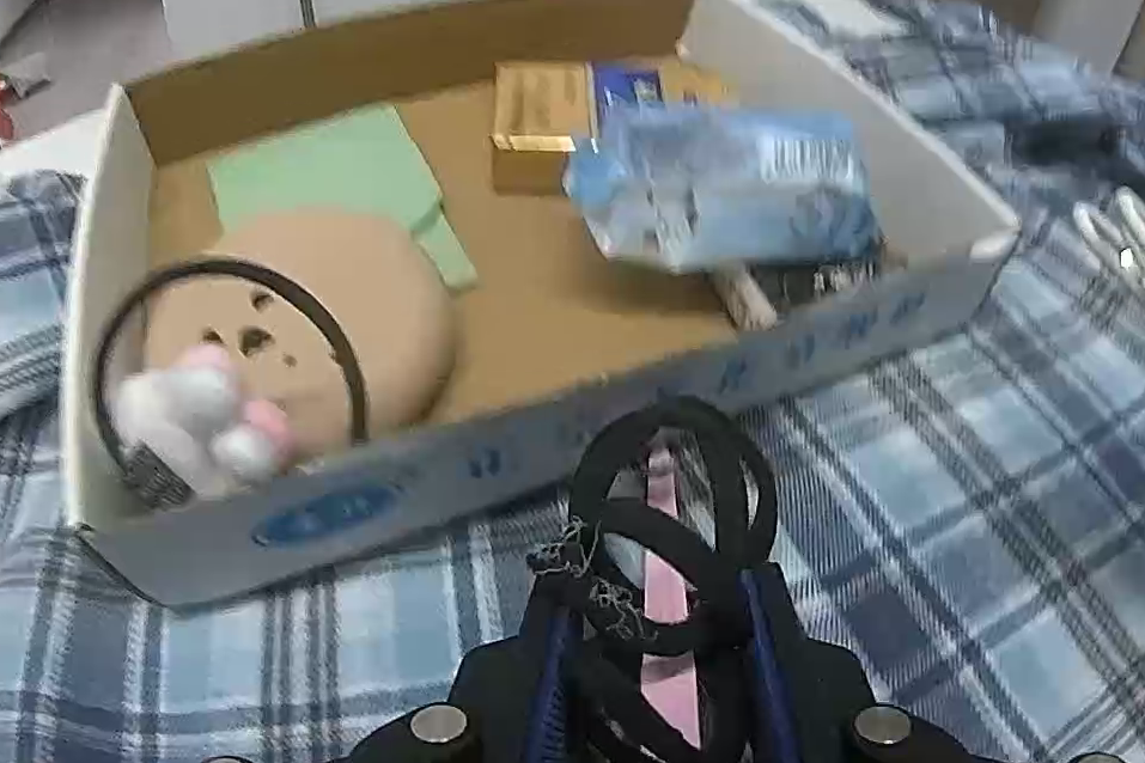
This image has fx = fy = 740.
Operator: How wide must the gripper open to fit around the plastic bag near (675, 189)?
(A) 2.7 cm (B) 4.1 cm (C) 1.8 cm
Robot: (B) 4.1 cm
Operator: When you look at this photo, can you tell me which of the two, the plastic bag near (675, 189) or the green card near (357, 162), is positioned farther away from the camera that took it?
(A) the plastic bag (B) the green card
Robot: (B) the green card
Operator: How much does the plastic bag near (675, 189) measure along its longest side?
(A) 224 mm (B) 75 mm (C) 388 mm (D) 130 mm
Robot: (B) 75 mm
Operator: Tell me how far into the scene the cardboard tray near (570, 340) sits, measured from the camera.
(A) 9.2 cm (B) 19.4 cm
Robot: (B) 19.4 cm
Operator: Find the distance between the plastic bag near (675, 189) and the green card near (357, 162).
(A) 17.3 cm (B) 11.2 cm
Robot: (B) 11.2 cm
